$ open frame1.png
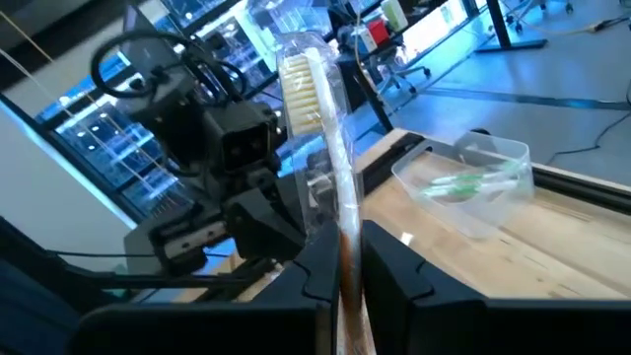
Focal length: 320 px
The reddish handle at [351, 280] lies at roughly 0.09 m from the camera.
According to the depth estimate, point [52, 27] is 2.80 m from the camera.
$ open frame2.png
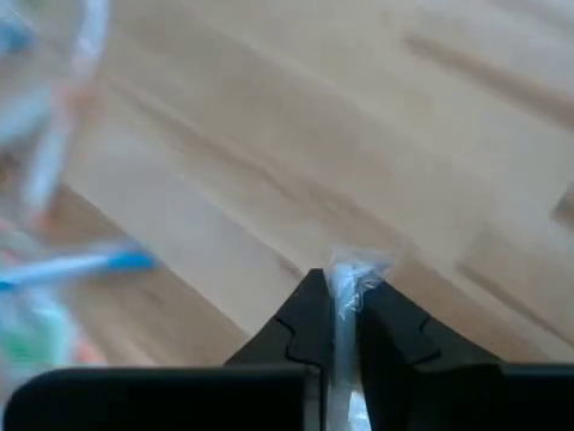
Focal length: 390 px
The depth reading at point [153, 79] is 0.25 m.
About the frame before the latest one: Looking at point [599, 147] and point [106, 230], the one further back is point [106, 230].
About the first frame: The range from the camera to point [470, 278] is 0.42 m.
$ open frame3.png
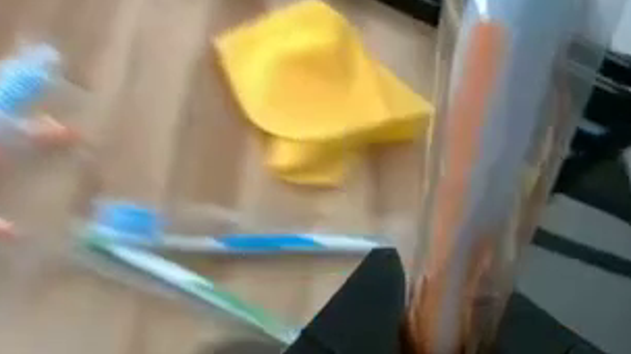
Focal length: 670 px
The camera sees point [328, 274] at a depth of 0.40 m.
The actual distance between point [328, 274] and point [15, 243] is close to 0.17 m.
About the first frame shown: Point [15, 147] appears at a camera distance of 2.88 m.
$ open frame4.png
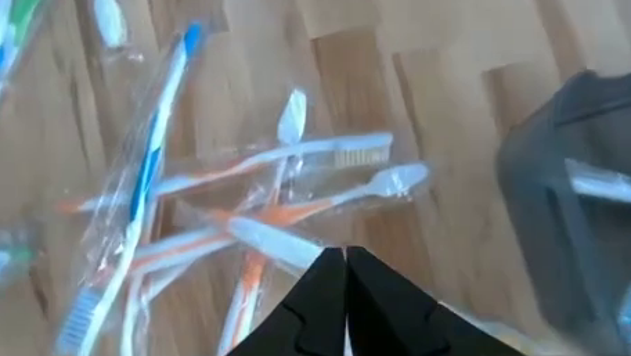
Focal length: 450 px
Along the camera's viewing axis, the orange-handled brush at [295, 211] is 0.24 m out.
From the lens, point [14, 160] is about 0.26 m away.
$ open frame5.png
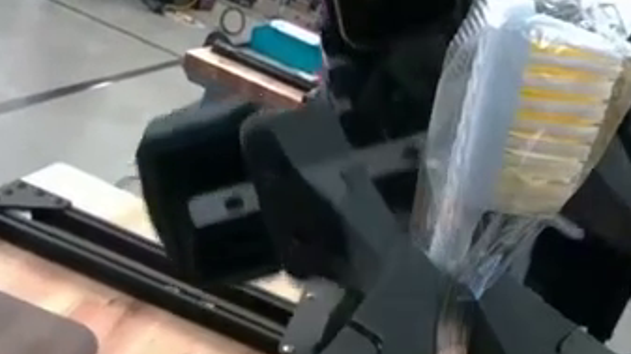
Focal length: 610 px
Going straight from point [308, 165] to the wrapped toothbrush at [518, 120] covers 0.11 m.
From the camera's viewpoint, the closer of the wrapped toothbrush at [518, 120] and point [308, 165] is the wrapped toothbrush at [518, 120].
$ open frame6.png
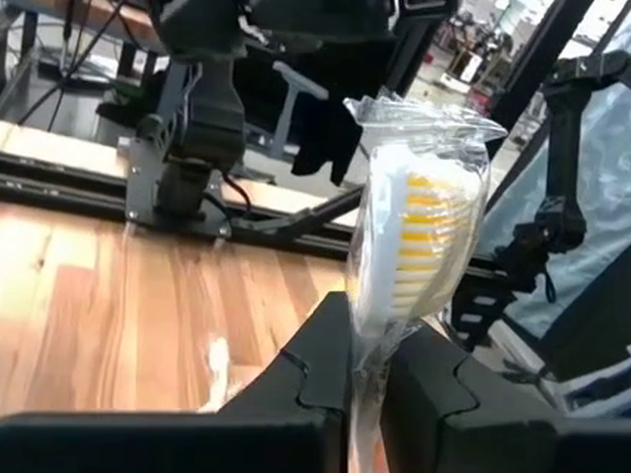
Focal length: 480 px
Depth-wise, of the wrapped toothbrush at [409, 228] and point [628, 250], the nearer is the wrapped toothbrush at [409, 228].
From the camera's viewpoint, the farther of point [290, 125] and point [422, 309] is point [290, 125].
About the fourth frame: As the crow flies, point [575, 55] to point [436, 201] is 0.12 m.
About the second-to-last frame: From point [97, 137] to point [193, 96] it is 1.19 m.
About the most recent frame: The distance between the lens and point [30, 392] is 0.36 m.
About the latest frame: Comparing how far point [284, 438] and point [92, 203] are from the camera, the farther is point [92, 203].
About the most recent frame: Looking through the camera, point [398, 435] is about 0.08 m away.
